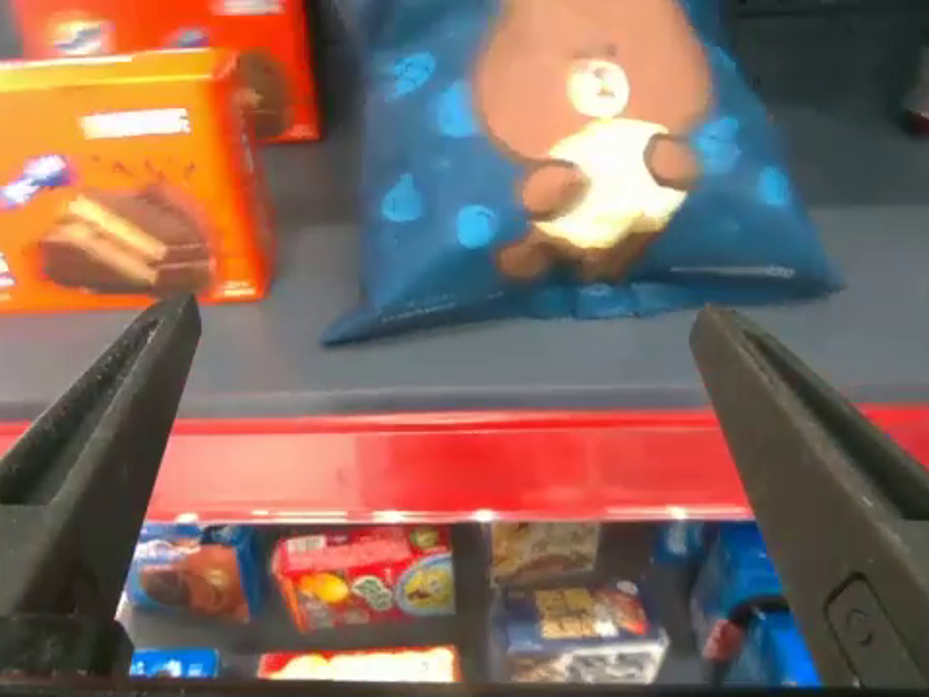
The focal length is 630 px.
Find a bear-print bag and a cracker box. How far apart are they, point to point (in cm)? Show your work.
Bear-print bag: pixel (577, 192), depth ~ 22.0 cm
Cracker box: pixel (39, 184), depth ~ 24.5 cm
Gap in the image plane ~ 20.3 cm
Depth gap = 24.5 - 22.0 = 2.5 cm
Straight-line distance = sqrt(gap in the image plane**2 + depth gap**2) = sqrt(20.3**2 + 2.5**2) = 20.5 cm
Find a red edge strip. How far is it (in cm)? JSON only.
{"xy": [535, 465], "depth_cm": 22.8}
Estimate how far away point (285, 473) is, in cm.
23.4
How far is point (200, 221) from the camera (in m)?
0.255
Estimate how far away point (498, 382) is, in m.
0.230
